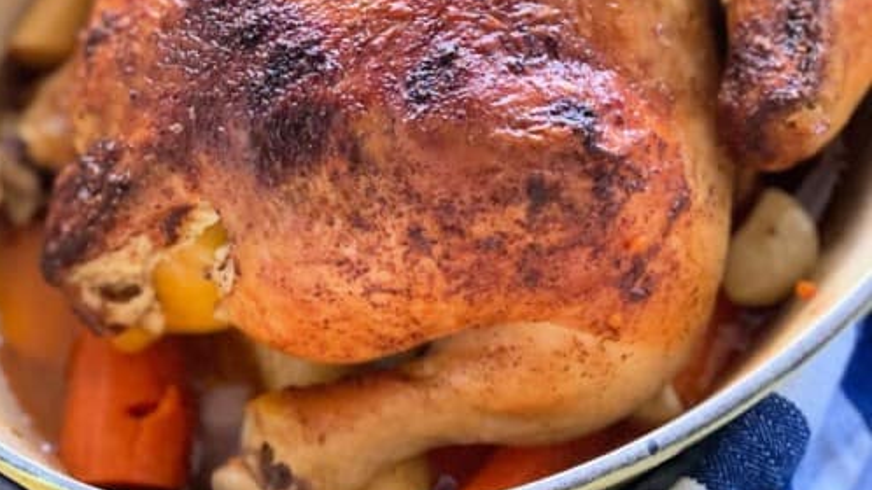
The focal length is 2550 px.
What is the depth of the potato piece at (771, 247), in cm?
67.5
